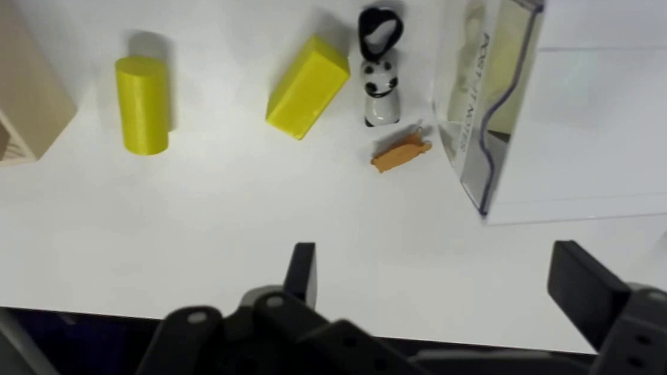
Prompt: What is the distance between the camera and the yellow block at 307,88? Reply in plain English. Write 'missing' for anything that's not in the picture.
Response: Looks like 29.0 cm.

